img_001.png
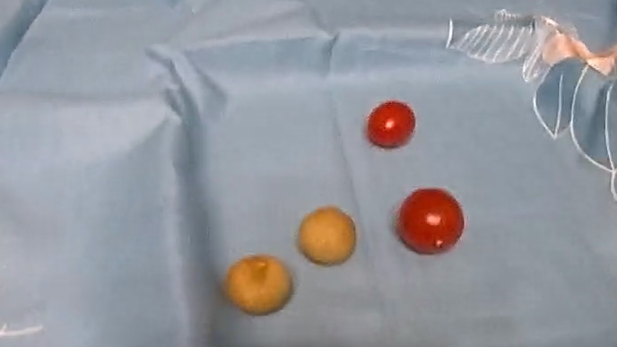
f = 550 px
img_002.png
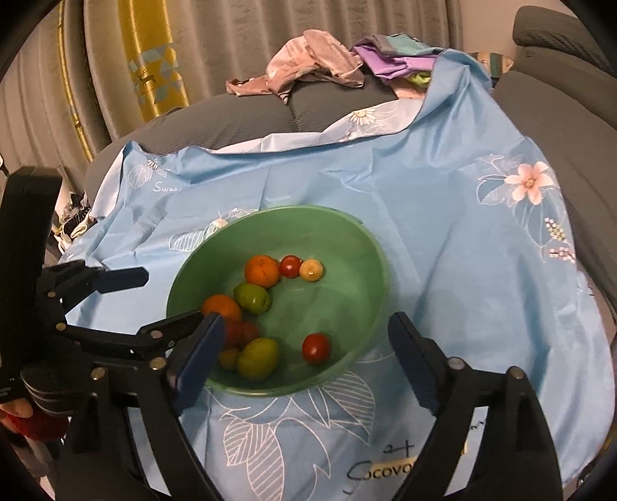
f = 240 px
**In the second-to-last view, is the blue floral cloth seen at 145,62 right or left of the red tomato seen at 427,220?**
Left

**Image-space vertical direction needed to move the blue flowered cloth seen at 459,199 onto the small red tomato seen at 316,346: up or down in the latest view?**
Down

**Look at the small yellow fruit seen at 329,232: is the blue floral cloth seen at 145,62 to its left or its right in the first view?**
Left

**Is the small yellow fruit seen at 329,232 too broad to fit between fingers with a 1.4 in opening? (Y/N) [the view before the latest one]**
N

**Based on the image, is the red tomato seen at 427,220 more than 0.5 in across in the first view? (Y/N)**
Y

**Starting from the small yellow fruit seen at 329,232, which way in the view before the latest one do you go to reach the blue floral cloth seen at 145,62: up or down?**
Up

